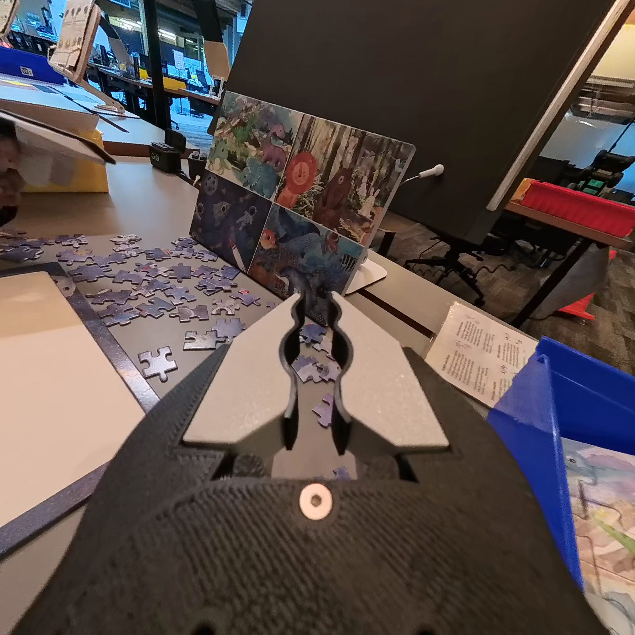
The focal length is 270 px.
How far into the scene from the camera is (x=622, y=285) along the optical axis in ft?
11.11

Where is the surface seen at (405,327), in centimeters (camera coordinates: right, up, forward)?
(12.8, -1.4, 38.8)

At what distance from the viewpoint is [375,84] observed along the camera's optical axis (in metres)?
0.32

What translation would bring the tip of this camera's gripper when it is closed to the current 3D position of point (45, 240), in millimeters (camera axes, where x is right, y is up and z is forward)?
(-368, 90, 207)

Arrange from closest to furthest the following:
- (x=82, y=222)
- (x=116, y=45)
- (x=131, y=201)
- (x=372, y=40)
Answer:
(x=372, y=40) → (x=82, y=222) → (x=131, y=201) → (x=116, y=45)

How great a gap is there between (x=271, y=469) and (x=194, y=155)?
30.48 inches

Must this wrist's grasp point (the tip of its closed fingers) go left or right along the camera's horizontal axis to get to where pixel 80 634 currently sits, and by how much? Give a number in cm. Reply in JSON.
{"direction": "left", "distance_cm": 3.2}

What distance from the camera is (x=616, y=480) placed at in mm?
205

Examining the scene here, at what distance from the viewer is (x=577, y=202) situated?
113.4cm

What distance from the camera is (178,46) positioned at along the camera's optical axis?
4931mm

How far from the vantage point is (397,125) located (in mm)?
307

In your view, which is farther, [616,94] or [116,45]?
[616,94]

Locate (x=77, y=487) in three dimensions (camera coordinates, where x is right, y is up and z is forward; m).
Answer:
(-0.152, -0.107, 0.168)

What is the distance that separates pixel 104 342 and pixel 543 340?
0.41 m

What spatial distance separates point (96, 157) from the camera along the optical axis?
28.1 centimetres

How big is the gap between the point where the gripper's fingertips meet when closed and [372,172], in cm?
21.2

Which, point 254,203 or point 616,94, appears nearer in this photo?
point 254,203

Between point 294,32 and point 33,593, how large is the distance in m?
0.59

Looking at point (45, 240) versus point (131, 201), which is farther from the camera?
point (131, 201)

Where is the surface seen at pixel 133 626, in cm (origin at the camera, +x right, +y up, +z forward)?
(-2.6, -4.3, 3.7)

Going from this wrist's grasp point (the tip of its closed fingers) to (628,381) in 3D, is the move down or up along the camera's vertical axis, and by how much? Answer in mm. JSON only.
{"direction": "down", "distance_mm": 66}

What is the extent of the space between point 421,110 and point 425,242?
3.02 meters

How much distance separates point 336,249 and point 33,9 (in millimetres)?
7392

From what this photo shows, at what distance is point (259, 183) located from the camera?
374 millimetres

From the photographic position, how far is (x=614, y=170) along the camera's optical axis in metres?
1.41

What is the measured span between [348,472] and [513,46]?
416mm

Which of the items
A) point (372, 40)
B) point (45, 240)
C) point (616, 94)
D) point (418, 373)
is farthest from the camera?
point (616, 94)
